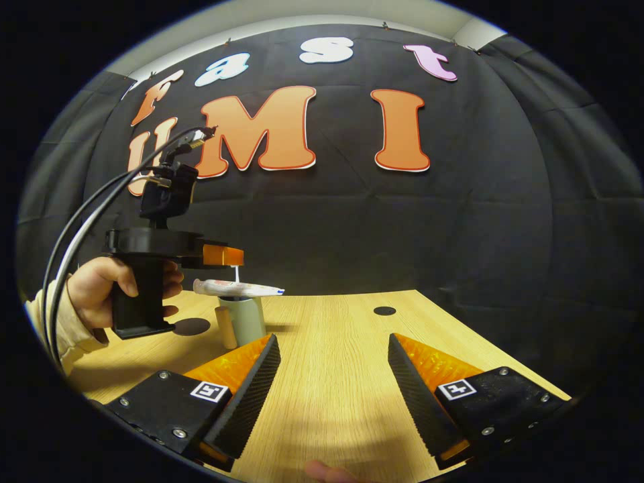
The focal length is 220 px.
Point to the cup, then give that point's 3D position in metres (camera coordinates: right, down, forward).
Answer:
[241, 318], at (-0.132, 0.142, 0.311)

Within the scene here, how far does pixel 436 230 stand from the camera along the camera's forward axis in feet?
1.745

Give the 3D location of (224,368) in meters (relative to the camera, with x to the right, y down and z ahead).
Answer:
(-0.055, 0.079, 0.089)

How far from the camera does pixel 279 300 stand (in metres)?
0.557

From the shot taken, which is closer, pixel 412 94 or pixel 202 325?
pixel 202 325

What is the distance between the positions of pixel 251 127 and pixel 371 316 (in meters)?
0.614

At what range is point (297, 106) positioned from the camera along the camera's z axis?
0.462m

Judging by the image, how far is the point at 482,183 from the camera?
1.583 feet

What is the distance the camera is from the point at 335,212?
531 millimetres

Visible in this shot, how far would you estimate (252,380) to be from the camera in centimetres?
8.1

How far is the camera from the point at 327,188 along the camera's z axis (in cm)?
51.7

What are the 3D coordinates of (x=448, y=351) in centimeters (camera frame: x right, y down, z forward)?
(20.3, 20.0, 25.8)

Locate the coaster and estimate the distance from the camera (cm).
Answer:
[191, 327], 36.3 cm

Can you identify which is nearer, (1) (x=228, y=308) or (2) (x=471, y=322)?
(1) (x=228, y=308)

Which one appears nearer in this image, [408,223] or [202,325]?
[202,325]

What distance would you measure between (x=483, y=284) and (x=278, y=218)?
64.2cm

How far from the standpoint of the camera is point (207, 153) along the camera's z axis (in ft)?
1.612

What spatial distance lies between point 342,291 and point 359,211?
254 mm

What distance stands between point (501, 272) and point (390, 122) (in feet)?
1.948
